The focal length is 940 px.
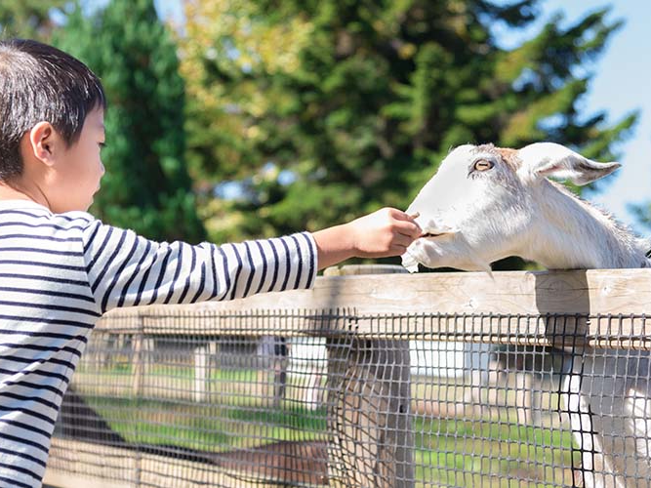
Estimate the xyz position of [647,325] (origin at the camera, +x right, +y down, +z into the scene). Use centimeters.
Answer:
(83, 21, 241)

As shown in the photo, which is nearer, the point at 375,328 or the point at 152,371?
the point at 375,328

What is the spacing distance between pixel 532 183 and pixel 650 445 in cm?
84

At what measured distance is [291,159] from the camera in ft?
67.2

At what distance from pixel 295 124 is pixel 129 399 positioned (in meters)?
15.9

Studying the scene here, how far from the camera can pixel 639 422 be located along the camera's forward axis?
273 centimetres

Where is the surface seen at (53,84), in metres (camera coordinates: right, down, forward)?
(-0.54, -0.31, 1.87)

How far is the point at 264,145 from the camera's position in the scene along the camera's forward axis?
66.4ft

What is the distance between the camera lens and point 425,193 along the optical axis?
2.77 metres

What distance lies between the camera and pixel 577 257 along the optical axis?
2.81m

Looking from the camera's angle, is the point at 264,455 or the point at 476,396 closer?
the point at 264,455

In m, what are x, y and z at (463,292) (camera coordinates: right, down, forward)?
(0.42, 0.15, 2.88)

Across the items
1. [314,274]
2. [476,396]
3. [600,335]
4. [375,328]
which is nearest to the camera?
[314,274]

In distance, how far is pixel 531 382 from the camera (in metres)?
2.86

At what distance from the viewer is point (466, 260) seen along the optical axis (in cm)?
268

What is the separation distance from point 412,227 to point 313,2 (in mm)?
18416

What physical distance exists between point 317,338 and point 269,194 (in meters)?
16.4

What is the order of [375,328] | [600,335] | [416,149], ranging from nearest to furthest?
1. [600,335]
2. [375,328]
3. [416,149]

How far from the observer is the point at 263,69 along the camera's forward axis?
20.5 meters

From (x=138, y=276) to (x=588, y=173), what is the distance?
57.0 inches

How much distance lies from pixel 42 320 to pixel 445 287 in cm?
148

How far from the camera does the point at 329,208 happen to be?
18.4m

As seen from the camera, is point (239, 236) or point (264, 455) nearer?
point (264, 455)
